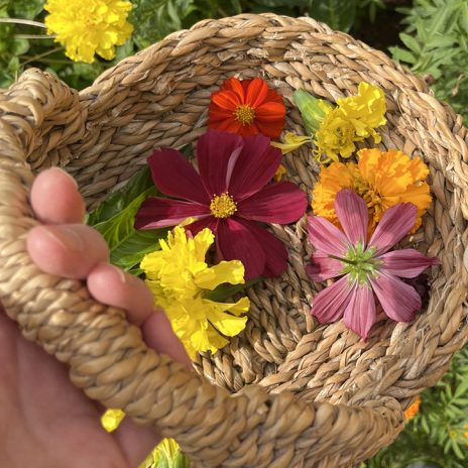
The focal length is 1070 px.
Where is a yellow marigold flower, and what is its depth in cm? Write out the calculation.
Location: (189, 290)
Edges: (167, 235), (222, 346)
Size in the image = √((222 − 167)² + (346 − 235)²) = 124 px
Real size ≈ 5.5 cm
Depth = focal length × real size ÷ size in the image = 1070 × 5.5 ÷ 124 = 47.5 cm
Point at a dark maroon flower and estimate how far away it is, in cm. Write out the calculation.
Location: (226, 197)
Edges: (149, 160), (287, 224)
Size in the image = √((287 − 149)² + (224 − 160)²) = 152 px
Real size ≈ 7.5 cm
Depth = focal length × real size ÷ size in the image = 1070 × 7.5 ÷ 152 = 52.8 cm
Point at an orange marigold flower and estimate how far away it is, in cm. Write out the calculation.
Location: (374, 184)
Edges: (313, 190), (425, 181)
Size in the image = √((425 − 313)² + (190 − 181)²) = 112 px
Real size ≈ 5.3 cm
Depth = focal length × real size ÷ size in the image = 1070 × 5.3 ÷ 112 = 50.6 cm
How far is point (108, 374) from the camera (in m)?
0.368
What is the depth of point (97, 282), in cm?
37.4
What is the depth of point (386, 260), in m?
0.495
